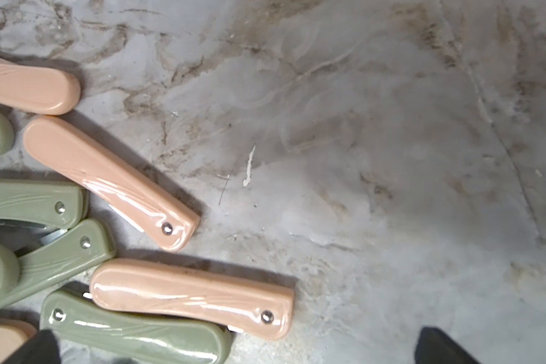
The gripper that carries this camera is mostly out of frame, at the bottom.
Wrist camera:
Relative to the jaws, the side-to-side position of the pink knife located at (191,295) is 2 centimetres to the left.
The pink knife located at (191,295) lies at roughly 17 centimetres from the camera.
Measured at the fingertips, my distance to the green knife located at (134,331) is 10 centimetres.
